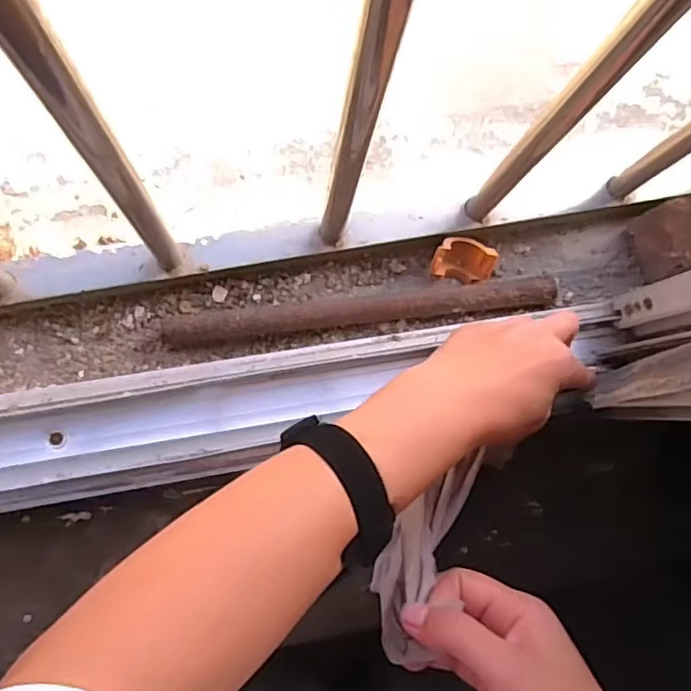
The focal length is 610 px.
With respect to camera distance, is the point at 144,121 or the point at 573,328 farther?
the point at 144,121

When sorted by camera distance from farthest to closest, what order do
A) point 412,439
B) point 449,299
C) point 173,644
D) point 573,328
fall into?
point 449,299 → point 573,328 → point 412,439 → point 173,644

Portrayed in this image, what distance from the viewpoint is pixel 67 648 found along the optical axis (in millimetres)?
225

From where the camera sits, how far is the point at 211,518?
10.43 inches

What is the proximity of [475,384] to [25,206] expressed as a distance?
1.193ft

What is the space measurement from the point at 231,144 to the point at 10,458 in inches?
11.28

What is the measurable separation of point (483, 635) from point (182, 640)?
0.546 feet

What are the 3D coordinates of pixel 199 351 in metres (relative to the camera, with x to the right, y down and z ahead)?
(-0.111, 0.004, 0.465)

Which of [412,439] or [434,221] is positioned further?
[434,221]

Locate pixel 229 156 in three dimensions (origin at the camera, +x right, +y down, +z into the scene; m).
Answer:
(-0.093, -0.152, 0.491)

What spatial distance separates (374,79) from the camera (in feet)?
1.685

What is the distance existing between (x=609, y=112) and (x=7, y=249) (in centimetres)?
50.8

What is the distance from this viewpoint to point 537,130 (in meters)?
0.359

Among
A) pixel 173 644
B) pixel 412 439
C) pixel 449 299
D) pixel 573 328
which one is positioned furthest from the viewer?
pixel 449 299

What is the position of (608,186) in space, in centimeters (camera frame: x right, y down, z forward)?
(21.2, -12.8, 49.5)

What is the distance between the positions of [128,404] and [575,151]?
415 millimetres

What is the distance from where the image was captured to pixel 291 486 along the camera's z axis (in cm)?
27.8

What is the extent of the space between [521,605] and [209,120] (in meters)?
0.415

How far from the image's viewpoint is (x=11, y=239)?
462 millimetres

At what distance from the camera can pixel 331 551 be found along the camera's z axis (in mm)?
278

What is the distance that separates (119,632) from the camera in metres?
0.228

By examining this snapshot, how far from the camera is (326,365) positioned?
0.453m
